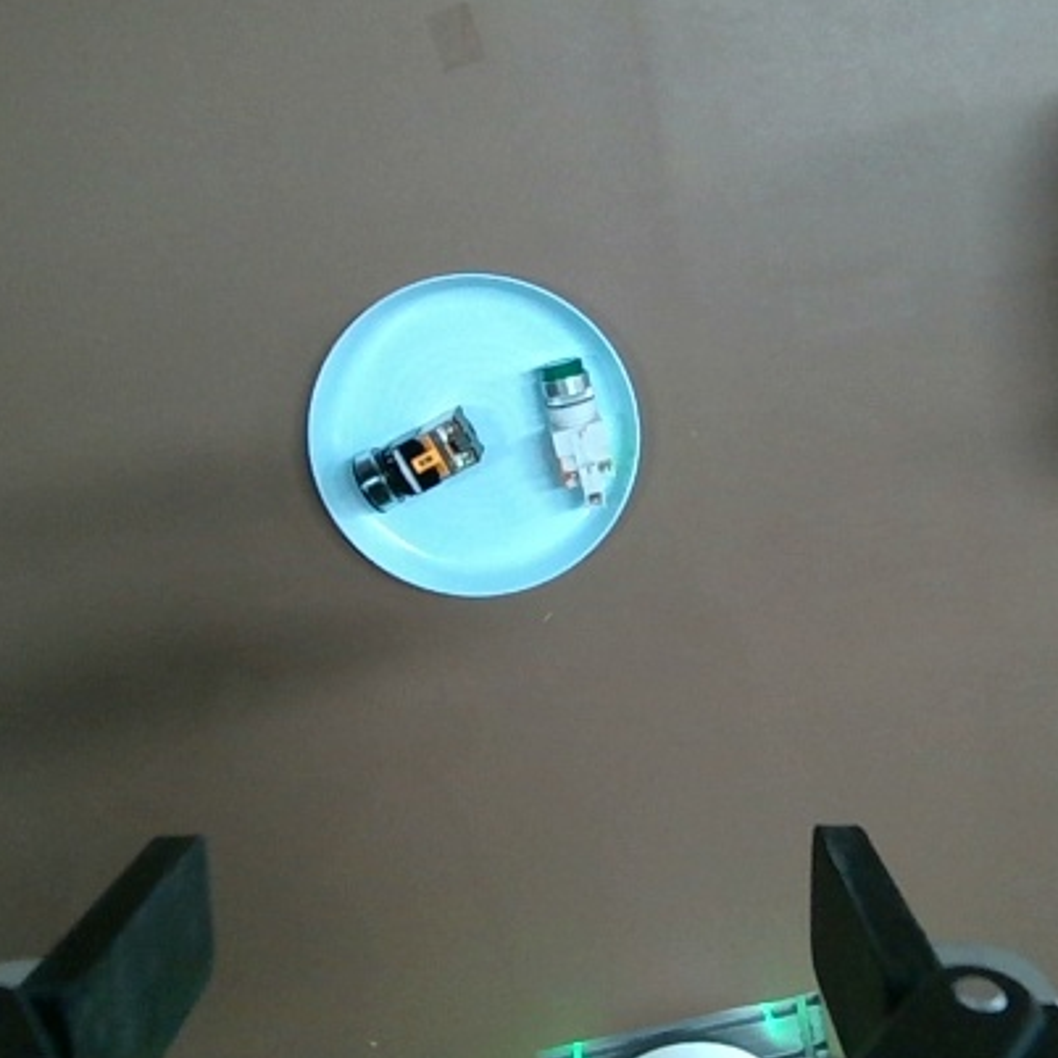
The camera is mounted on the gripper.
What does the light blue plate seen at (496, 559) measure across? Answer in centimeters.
approx. 18.8cm
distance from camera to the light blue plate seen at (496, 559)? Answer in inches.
approx. 23.6in
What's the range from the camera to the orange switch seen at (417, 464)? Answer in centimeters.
approx. 55.4cm
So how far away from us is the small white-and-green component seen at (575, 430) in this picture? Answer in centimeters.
approx. 55.5cm
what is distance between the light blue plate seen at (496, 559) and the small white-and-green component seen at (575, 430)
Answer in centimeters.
approx. 9.9cm
